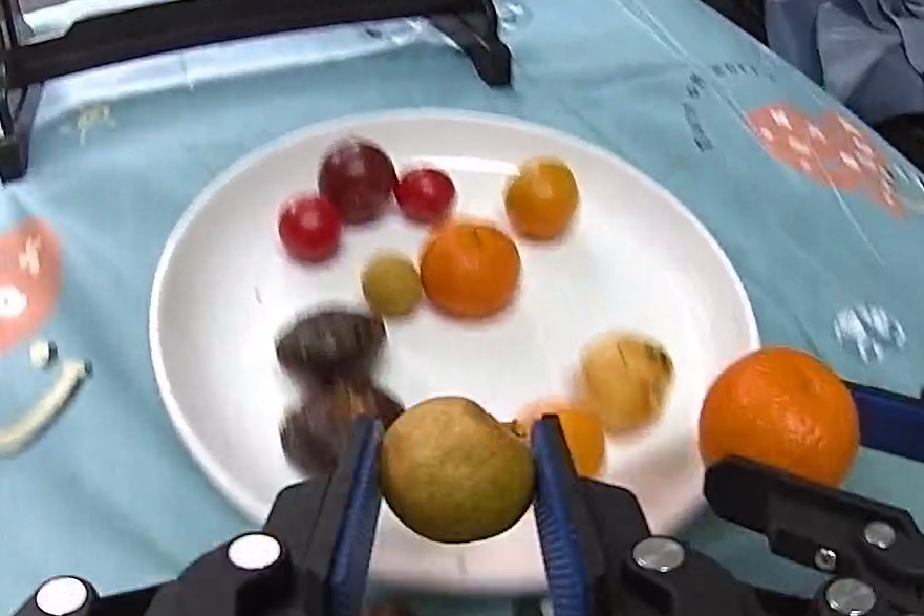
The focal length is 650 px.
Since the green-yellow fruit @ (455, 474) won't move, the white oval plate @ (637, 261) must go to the left in the image to meet it.
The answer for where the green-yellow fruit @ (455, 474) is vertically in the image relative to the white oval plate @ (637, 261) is down.
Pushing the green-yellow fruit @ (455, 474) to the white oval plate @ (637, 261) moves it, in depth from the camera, farther
